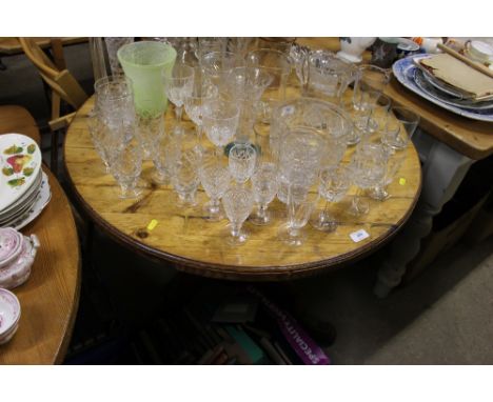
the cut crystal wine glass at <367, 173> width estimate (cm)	8.0
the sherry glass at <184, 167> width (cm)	6.9
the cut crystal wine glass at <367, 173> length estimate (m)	0.175
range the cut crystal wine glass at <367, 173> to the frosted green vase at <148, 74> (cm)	58.1
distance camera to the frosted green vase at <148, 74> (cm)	141.4
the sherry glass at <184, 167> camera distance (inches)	53.6
